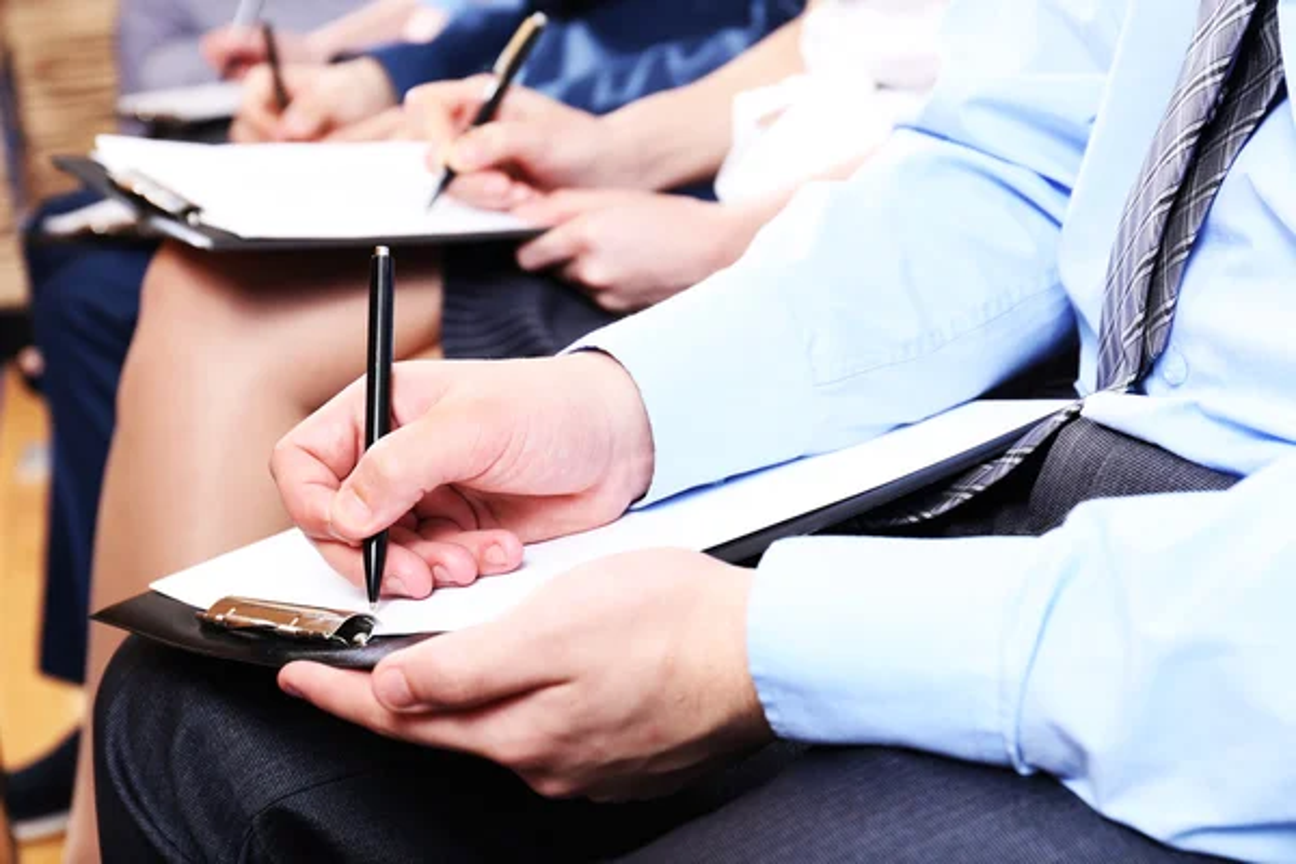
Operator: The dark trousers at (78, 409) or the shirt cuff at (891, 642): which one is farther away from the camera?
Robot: The dark trousers
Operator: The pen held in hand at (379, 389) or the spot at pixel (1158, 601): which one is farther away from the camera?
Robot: The pen held in hand at (379, 389)
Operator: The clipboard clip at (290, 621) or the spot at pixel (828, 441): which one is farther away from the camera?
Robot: The spot at pixel (828, 441)
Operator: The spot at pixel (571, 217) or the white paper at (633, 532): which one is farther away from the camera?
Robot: The spot at pixel (571, 217)
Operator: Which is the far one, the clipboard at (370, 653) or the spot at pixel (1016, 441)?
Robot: The spot at pixel (1016, 441)
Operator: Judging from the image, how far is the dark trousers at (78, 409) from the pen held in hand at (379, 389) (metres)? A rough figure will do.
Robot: 0.65 m
